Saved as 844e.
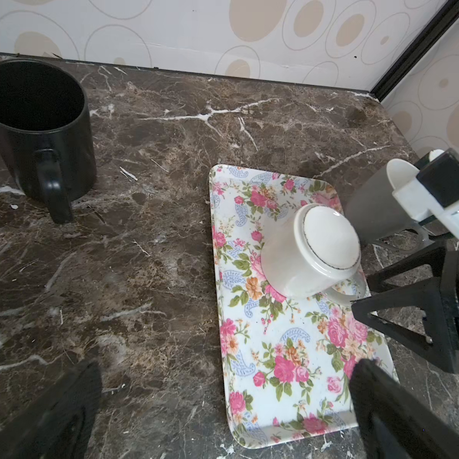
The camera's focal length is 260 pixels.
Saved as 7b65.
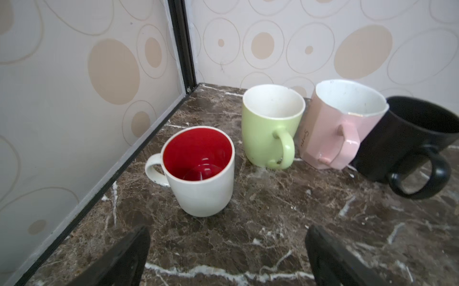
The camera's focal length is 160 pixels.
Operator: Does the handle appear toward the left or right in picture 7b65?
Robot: left
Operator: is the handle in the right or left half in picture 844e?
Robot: left
